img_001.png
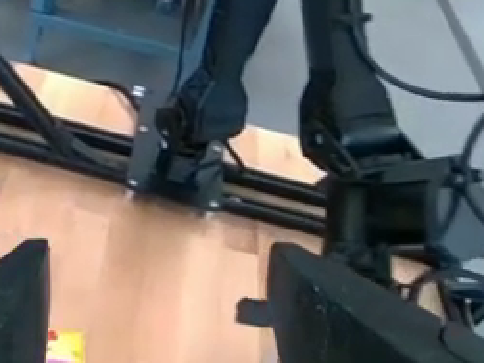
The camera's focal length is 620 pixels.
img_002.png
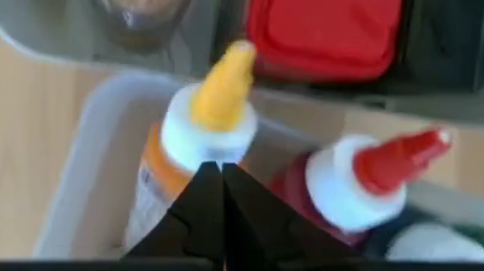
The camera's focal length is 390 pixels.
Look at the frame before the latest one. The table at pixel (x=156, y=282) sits 0.72 meters from the camera.
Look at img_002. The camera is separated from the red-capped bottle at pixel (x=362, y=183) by 0.12 meters.
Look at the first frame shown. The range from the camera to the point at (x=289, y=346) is 0.10 meters.
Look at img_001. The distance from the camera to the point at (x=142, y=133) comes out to 0.85 meters.
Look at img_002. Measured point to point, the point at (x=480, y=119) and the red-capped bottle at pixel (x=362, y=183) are 0.06 meters apart.
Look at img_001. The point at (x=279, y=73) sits 2.70 meters from the camera.
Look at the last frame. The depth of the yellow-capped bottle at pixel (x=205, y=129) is 0.12 meters.
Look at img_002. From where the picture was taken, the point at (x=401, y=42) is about 0.13 meters away.
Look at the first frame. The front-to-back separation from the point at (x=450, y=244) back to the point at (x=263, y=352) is 0.22 meters.
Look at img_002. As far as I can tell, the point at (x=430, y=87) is 0.14 meters from the camera.
